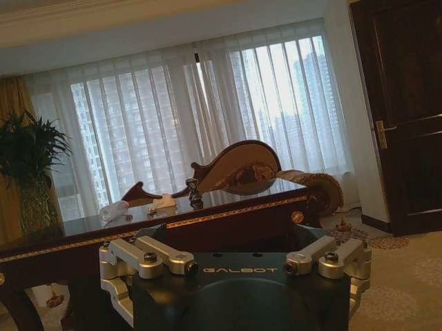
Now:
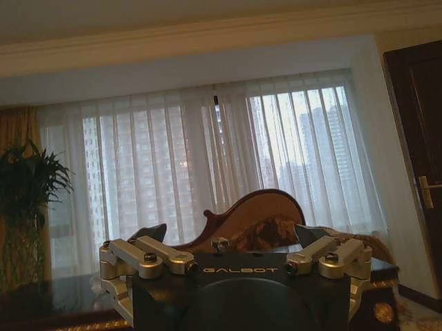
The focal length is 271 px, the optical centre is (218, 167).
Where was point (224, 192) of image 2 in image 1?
[210, 145]
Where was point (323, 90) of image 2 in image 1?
[300, 41]
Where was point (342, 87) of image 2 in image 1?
[319, 37]
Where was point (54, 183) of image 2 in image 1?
[54, 147]
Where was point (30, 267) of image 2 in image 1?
[46, 220]
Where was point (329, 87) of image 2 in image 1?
[306, 37]
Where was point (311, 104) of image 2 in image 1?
[289, 56]
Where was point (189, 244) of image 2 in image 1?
[180, 192]
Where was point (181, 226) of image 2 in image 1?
[174, 181]
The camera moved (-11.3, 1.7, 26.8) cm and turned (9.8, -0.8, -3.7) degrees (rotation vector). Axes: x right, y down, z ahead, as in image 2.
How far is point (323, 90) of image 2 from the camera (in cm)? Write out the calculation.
Match in image 1: (300, 41)
Lens distortion: small
Corrected for the turn = (300, 41) rotated by (-9.8, 0.8, 3.7) degrees = (305, 98)
Shift in x = 305 - 323 = -18 px
Pixels from centre = 305 - 218 = 87 px
Depth = (focal length × move right - pixels from centre × move ahead) / shift = (271 × (-11.3) - 87 × 26.8) / (-18) = (-3062.3 - 2331.6) / (-18) = -5393.9 / (-18) = 299.7 cm
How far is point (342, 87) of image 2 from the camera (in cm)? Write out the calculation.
Match in image 1: (319, 37)
Lens distortion: small
Corrected for the turn = (319, 37) rotated by (-9.8, 0.8, 3.7) degrees = (323, 96)
Shift in x = 323 - 342 = -19 px
Pixels from centre = 323 - 218 = 105 px
Depth = (focal length × move right - pixels from centre × move ahead) / shift = (271 × (-11.3) - 105 × 26.8) / (-19) = (-3062.3 - 2814) / (-19) = -5876.3 / (-19) = 309.3 cm
